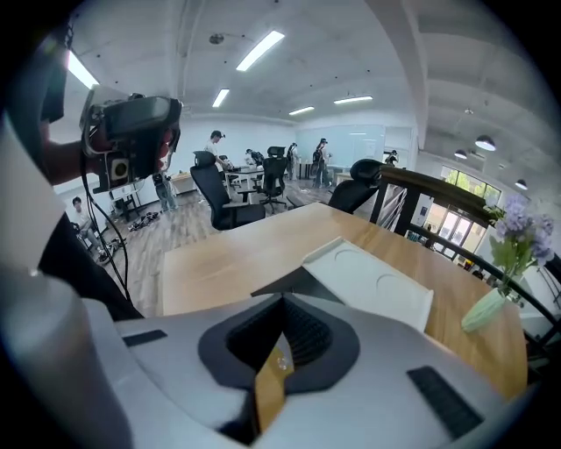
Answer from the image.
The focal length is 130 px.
farther one between the point at (381, 184) and the point at (397, 259) = point at (381, 184)
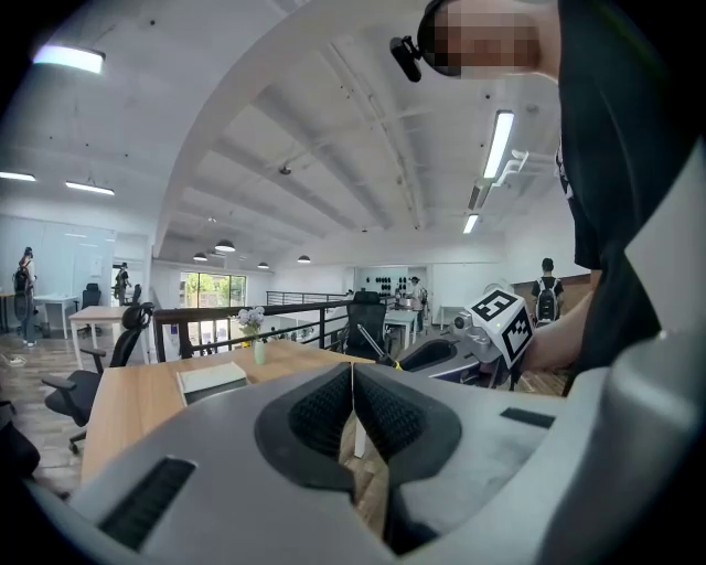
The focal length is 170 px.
farther one between the point at (324, 264) and the point at (279, 169) = point at (324, 264)
